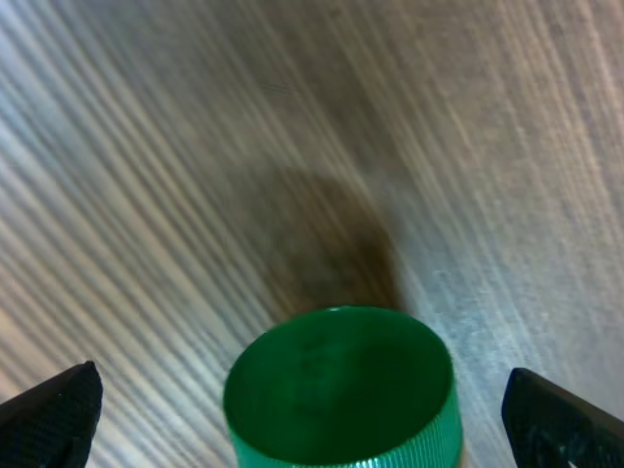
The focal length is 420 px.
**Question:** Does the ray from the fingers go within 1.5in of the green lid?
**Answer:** yes

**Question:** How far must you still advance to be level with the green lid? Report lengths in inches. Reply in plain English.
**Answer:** Something like 0.6in.

